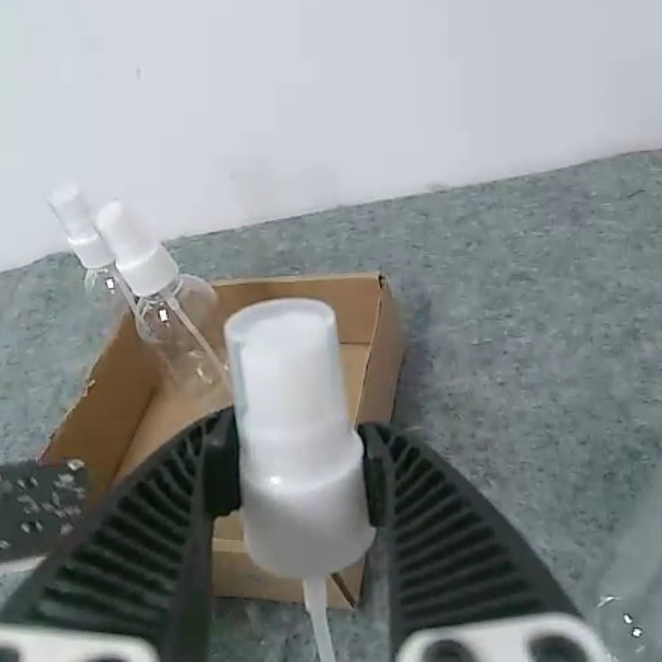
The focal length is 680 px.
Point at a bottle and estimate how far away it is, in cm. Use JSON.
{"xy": [177, 314], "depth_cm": 40.2}
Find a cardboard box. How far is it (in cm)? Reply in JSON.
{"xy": [125, 413], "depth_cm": 45.7}
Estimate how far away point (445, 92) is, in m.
0.555
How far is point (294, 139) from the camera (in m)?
0.594
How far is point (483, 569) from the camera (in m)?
0.090
